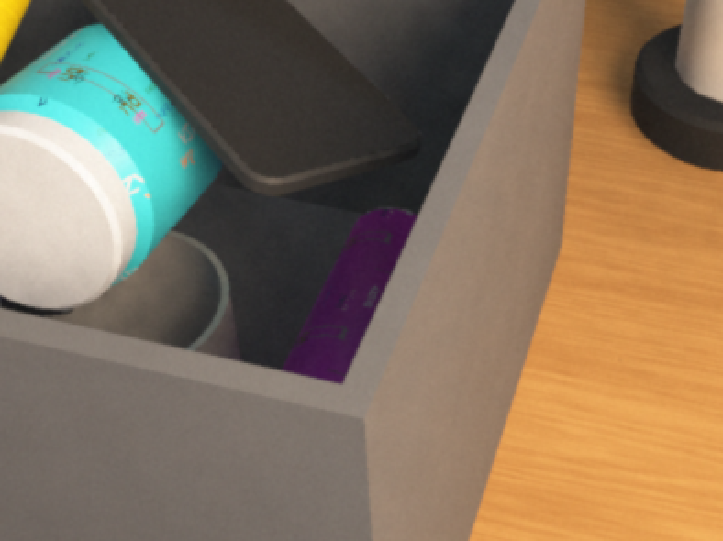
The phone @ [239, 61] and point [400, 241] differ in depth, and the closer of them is the phone @ [239, 61].
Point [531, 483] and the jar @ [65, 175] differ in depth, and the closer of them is the jar @ [65, 175].
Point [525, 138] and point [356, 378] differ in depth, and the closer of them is point [356, 378].
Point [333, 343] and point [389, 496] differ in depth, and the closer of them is point [389, 496].
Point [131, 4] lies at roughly 489 millimetres from the camera.
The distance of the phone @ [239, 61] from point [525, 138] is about 114 millimetres.
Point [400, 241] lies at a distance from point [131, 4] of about 167 millimetres.
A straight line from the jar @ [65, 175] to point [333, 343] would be 152 millimetres long.
